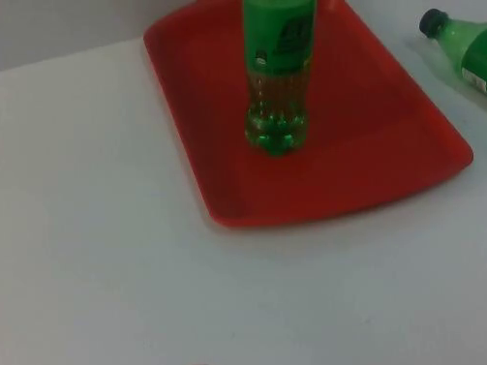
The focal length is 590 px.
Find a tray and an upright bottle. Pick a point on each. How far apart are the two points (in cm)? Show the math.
Tray: at (364, 145), depth: about 58.9 cm
Upright bottle: at (277, 87), depth: about 52.9 cm
Difference across the image: about 10.0 cm
Depth difference = 58.9 - 52.9 = 6.0 cm
Distance = sqrt(difference across the image^2 + depth difference^2) = sqrt(10.0^2 + 6.0^2) = 11.7 cm
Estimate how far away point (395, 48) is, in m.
0.701
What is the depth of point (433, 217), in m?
0.530
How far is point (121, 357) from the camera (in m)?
0.454
